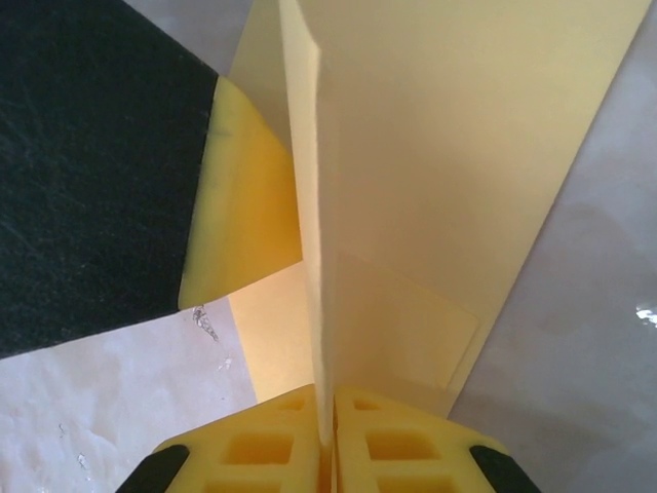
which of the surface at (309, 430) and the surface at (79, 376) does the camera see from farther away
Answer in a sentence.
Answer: Looking at the surface at (309, 430) and the surface at (79, 376), the one further back is the surface at (79, 376).
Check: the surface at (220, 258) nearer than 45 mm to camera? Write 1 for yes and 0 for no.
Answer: 0
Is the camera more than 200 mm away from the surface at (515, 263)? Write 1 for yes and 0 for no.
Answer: 0
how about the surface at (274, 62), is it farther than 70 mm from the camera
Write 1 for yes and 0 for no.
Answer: 1
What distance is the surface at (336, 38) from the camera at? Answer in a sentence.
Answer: The surface at (336, 38) lies at roughly 104 mm from the camera.
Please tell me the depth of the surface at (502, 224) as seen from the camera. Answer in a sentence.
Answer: In this image, the depth of the surface at (502, 224) is roughly 87 mm.
